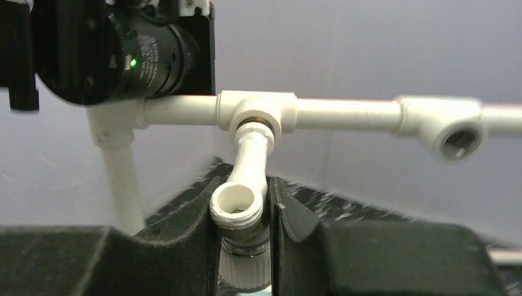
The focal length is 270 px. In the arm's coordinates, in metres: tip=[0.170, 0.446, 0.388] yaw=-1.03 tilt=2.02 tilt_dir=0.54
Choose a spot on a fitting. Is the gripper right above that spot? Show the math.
Fitting: at (441, 119)
Spot straight below the gripper: (247, 182)
Gap right in the picture ≈ 0.142 m
Gap up in the picture ≈ 0.057 m
Picture right, in the arm's axes = (cos(yaw), sin(yaw)) = (cos(-1.03), sin(-1.03)) = (0.515, -0.857)
Picture up, in the arm's axes = (-sin(yaw), cos(yaw)) = (0.857, 0.515)
Move = gap right × picture right + gap up × picture up = 0.142 × (0.515, -0.857) + 0.057 × (0.857, 0.515) = (0.122, -0.092) m
Target = tip + move = (0.170, 0.446) + (0.122, -0.092) = (0.292, 0.354) m
Length of the move = √(0.122² + (-0.092)²) = 0.153 m
Lined up (within 0.02 m)? 0.153 ≥ 0.02, so no
